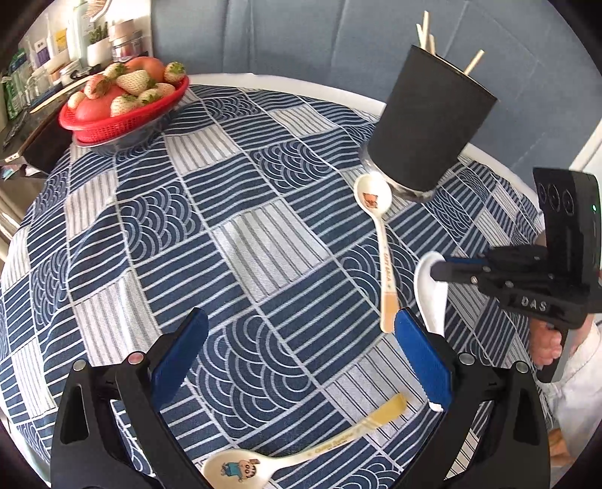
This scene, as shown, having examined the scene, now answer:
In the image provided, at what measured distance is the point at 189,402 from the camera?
0.115 meters

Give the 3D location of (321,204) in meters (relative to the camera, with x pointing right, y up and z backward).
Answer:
(0.020, 0.038, -0.218)

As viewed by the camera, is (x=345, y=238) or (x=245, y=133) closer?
(x=345, y=238)

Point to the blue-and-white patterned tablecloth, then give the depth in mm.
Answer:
(244,233), 187 mm

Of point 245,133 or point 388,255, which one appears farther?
point 245,133

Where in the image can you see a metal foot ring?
[412,192]

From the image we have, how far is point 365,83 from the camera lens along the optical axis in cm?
35.5

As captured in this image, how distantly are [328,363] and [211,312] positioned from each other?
9.1 cm

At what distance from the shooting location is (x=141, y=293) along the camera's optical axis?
0.145 m

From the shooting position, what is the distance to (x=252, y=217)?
196 millimetres

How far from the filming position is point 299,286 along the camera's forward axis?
0.174m

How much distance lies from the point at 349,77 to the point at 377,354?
1.472 feet

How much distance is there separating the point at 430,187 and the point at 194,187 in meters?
0.263

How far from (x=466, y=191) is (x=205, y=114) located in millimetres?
415

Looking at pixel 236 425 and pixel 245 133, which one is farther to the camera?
pixel 245 133

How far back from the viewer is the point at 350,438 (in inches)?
4.39

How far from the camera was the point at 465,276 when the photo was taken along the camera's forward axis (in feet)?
0.481

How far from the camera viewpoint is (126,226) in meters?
0.168

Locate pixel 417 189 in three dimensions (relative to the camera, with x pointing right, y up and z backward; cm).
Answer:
(13.8, 6.5, -24.4)
